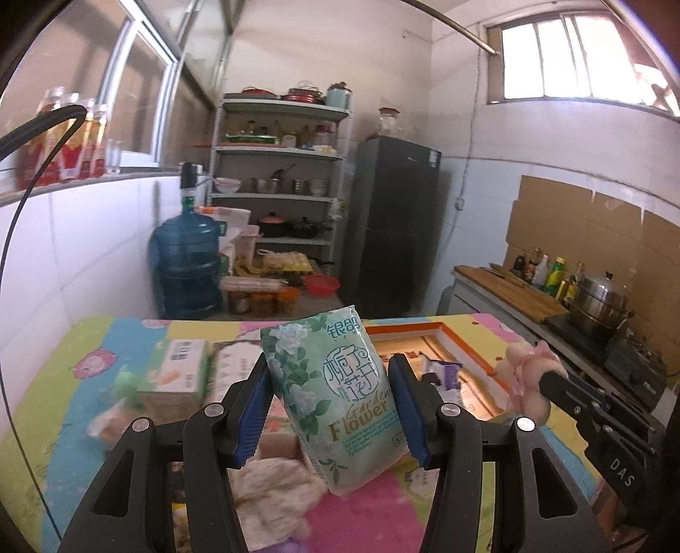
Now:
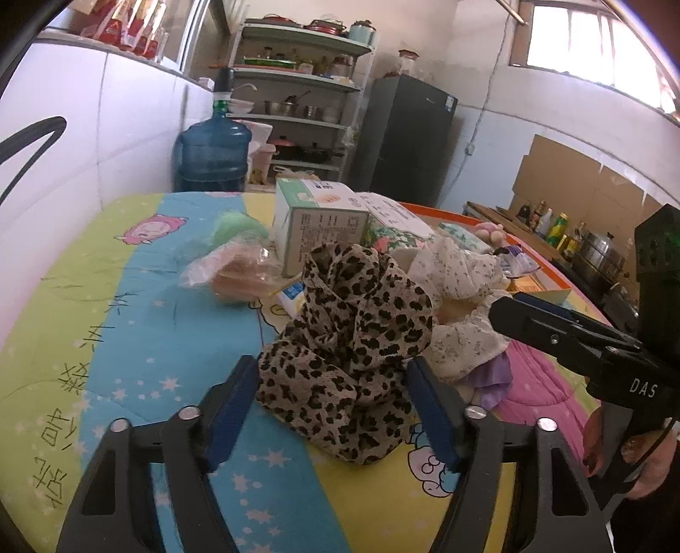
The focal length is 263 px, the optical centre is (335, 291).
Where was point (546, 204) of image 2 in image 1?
[541, 251]
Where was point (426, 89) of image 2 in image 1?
[407, 147]
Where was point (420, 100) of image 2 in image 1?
[403, 160]
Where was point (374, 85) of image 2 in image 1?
[358, 150]
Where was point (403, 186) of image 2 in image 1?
[396, 254]
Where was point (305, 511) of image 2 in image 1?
out of view
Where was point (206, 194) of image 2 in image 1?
[142, 324]
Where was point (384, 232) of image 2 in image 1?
hidden
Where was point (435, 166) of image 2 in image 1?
[427, 227]
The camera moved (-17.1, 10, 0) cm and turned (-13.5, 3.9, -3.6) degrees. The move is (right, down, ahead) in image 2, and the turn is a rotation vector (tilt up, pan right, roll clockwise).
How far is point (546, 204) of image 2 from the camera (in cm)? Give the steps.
Same point in image 1: (541, 251)
Lens distortion: too large to triangulate
Depth ≈ 118.9 cm
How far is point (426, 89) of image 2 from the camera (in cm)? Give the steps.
Same point in image 1: (407, 147)
Lens distortion: too large to triangulate
Depth ≈ 143.7 cm
